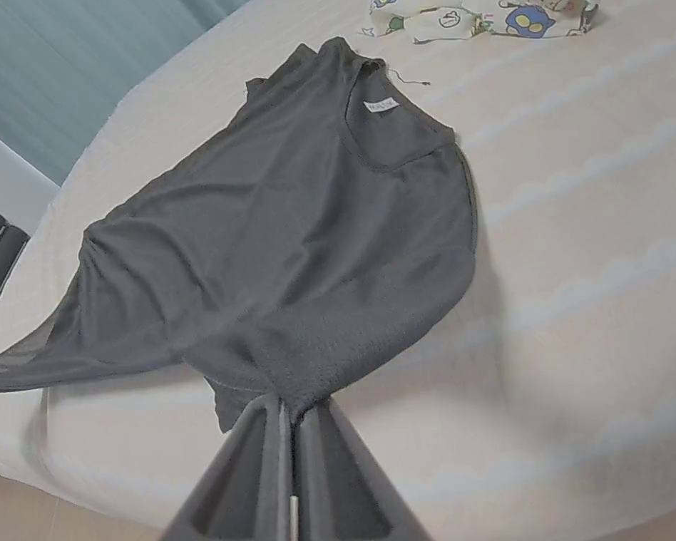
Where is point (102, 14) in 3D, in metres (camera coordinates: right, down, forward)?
(-1.129, -1.219, 1.285)

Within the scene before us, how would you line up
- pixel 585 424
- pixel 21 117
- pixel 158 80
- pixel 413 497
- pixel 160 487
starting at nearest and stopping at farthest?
pixel 585 424
pixel 413 497
pixel 160 487
pixel 158 80
pixel 21 117

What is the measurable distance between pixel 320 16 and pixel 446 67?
0.41 meters

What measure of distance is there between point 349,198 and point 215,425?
21.3 cm

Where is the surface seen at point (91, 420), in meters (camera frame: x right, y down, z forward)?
(-0.257, 0.172, 0.338)

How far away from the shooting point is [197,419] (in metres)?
0.28

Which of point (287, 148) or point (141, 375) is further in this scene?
point (287, 148)

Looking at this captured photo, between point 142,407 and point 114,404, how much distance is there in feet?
0.16

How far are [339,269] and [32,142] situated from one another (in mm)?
2715

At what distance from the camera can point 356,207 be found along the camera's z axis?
308mm

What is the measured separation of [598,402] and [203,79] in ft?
3.04

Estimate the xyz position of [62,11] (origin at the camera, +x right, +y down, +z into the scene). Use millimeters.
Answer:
(-1355, -1257, 1223)

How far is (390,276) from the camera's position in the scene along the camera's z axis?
0.23 metres

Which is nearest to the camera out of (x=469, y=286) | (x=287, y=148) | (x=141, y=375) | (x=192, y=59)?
(x=469, y=286)

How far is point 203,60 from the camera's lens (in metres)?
0.90

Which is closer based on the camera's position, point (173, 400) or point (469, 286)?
point (469, 286)

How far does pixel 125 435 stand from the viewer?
0.31 m

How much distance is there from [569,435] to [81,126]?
256.1cm

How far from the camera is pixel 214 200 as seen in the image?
17.04 inches

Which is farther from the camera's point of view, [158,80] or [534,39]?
[158,80]

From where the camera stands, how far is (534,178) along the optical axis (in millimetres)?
241

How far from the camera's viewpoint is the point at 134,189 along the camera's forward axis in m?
0.61

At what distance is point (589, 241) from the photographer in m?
0.20
